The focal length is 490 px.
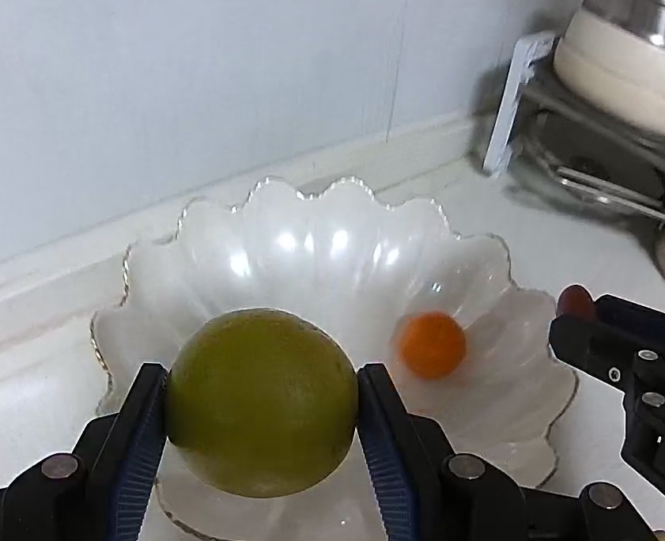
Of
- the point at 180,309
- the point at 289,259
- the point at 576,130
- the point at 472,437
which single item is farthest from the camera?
the point at 576,130

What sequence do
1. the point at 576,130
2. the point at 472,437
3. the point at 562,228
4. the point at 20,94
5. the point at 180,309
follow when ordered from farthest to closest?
1. the point at 576,130
2. the point at 562,228
3. the point at 180,309
4. the point at 472,437
5. the point at 20,94

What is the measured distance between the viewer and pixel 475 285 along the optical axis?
34.3 centimetres

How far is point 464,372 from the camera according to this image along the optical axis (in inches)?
12.71

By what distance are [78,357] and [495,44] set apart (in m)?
0.536

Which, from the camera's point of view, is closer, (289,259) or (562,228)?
(289,259)

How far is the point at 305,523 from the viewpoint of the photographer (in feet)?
0.766

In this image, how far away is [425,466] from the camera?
3.07 inches

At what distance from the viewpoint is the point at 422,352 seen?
0.310 m

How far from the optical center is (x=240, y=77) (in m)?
0.326

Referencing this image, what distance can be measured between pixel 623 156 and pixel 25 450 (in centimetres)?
70.2

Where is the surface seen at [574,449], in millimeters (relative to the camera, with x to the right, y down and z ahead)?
(176, 127, 300)

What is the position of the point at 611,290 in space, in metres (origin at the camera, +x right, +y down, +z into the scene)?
(0.279, 0.022, 0.427)

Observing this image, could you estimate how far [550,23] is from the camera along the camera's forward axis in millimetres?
560

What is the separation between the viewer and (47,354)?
0.305m

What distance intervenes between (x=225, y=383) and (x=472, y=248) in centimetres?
28.5

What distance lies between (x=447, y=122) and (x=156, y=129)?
342 mm

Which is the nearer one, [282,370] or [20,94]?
[282,370]

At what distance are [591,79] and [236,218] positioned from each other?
36.3 cm

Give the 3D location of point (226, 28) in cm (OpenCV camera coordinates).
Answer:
(-6.8, -16.3, 29.3)

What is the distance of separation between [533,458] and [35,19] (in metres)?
0.363

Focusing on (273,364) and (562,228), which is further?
(562,228)

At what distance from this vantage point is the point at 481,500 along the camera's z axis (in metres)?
0.068
